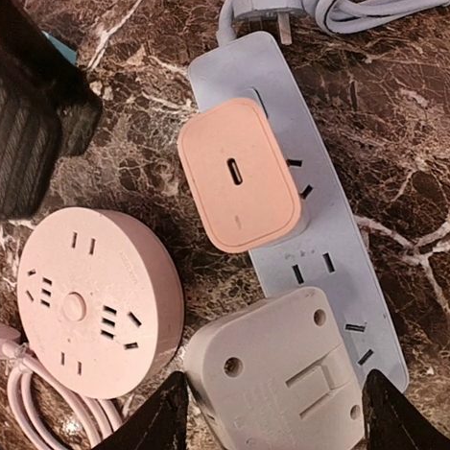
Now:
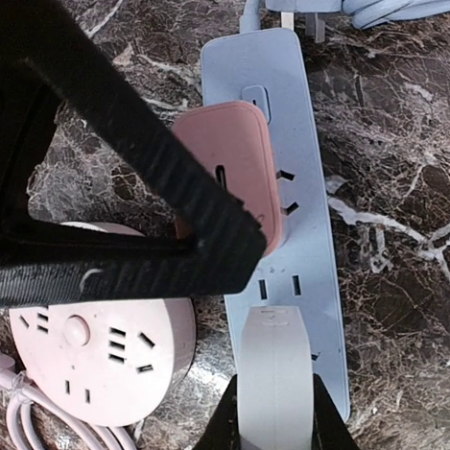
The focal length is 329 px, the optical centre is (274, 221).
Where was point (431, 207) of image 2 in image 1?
[418, 213]
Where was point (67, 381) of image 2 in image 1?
[63, 353]
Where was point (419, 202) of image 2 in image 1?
[407, 208]
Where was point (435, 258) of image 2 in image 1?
[420, 264]
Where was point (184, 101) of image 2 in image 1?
[188, 101]
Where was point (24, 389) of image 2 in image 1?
[25, 359]
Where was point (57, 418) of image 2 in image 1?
[53, 390]
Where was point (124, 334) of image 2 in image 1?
[115, 312]
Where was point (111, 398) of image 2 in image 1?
[100, 371]
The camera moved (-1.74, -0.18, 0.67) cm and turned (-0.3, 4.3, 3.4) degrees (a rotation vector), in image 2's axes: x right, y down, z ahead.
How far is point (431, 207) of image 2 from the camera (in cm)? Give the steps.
In image 1: (418, 213)
Lens distortion: too large to triangulate
Depth by eye ≈ 14.5 cm
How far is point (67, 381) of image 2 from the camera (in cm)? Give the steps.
In image 1: (63, 353)
Lens distortion: too large to triangulate
Depth by eye ≈ 12.7 cm
